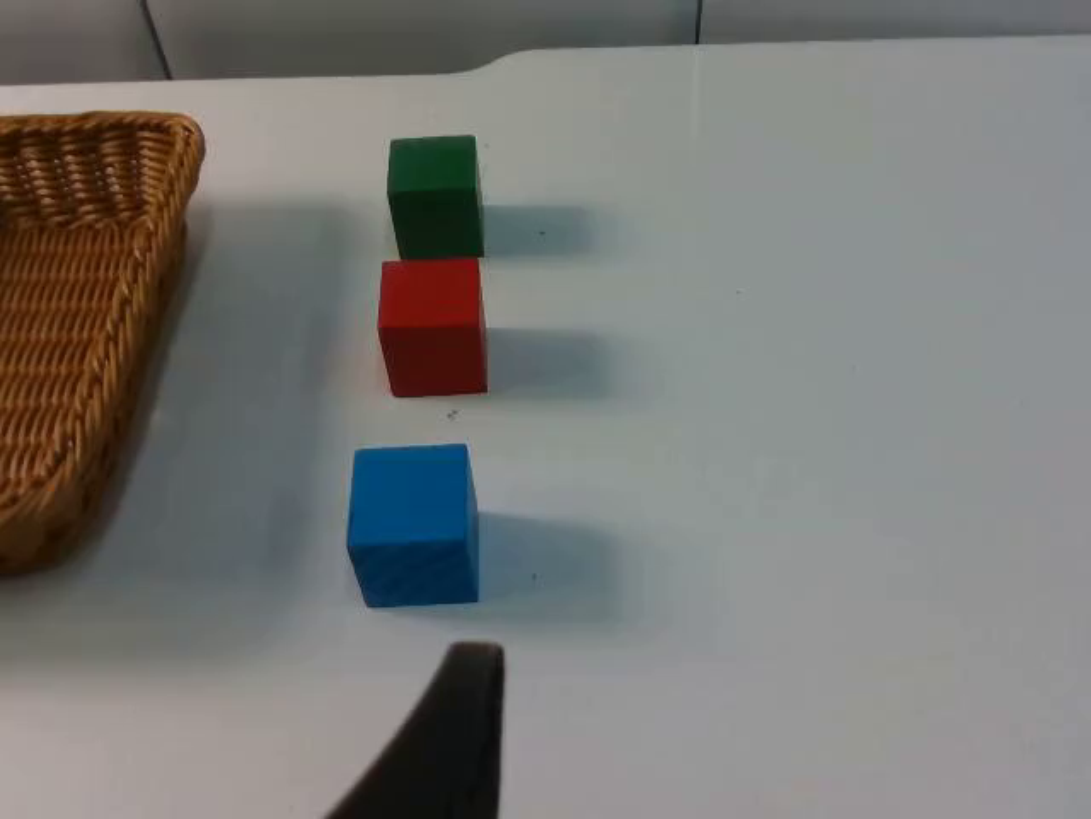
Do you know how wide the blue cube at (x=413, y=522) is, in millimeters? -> 50 mm
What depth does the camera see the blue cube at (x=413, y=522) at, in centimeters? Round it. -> 42 cm
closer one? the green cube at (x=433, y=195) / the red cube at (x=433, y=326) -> the red cube
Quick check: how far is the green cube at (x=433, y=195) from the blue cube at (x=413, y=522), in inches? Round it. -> 9 in
